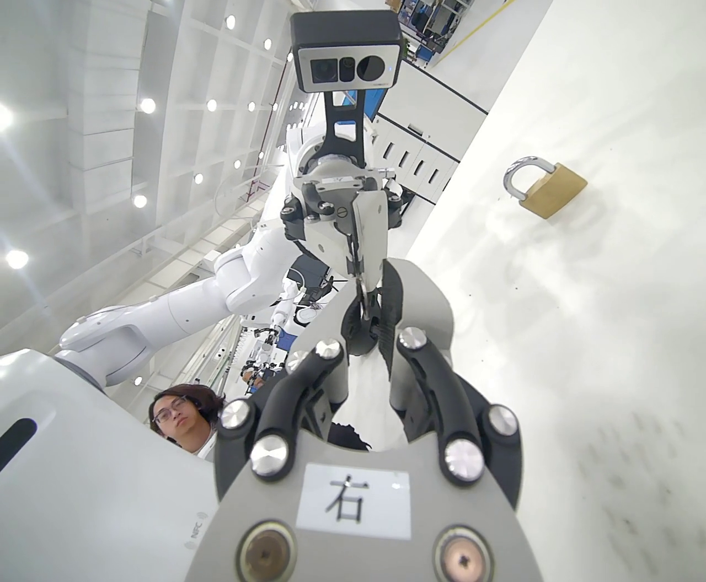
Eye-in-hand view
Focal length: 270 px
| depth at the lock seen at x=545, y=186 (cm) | 22 |
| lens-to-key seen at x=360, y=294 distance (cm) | 12 |
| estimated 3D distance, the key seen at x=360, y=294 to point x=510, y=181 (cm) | 19 |
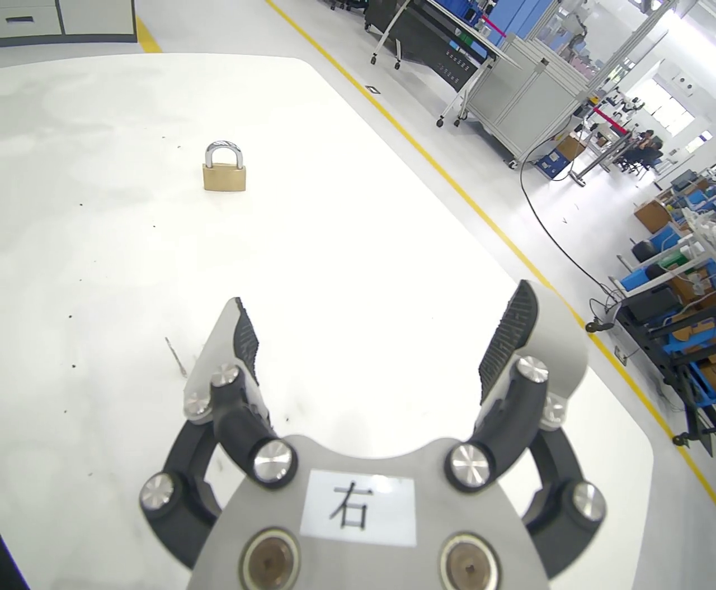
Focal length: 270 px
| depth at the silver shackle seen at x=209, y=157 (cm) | 28 |
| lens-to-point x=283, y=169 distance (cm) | 37 |
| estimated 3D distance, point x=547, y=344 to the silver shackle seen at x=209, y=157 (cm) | 33 |
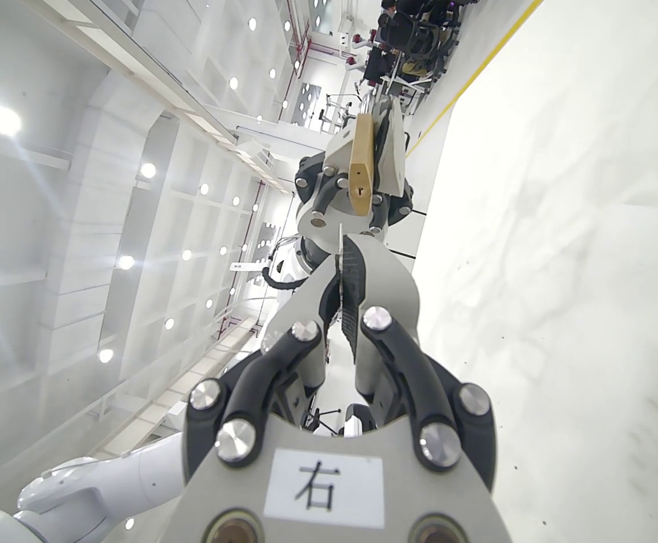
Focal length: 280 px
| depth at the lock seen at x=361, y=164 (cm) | 13 |
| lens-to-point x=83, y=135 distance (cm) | 263 |
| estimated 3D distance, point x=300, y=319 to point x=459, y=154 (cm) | 50 |
